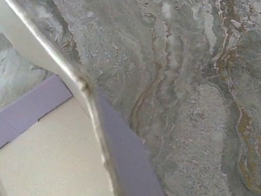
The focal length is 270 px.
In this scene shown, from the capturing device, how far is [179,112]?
282mm

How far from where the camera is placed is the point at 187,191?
0.777 feet

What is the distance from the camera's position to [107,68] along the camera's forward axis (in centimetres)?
34.2

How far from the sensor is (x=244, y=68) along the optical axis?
29.2 centimetres

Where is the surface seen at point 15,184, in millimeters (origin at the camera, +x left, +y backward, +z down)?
(118, -282, 90)

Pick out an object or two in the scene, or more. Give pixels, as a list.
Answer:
- paper box [130, 187]

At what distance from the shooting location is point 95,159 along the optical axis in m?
0.27

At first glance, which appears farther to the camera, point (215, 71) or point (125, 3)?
point (125, 3)

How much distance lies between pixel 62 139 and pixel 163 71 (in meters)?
0.14

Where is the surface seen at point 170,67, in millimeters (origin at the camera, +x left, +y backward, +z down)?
(-49, -318, -36)

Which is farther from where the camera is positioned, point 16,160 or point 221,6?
point 221,6

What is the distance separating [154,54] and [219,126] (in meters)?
0.13

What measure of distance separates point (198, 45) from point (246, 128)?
122mm

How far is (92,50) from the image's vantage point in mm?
364

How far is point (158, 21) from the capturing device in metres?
0.36

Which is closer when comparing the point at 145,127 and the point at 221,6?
the point at 145,127

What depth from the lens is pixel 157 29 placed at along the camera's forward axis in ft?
1.17

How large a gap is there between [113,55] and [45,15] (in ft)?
0.50
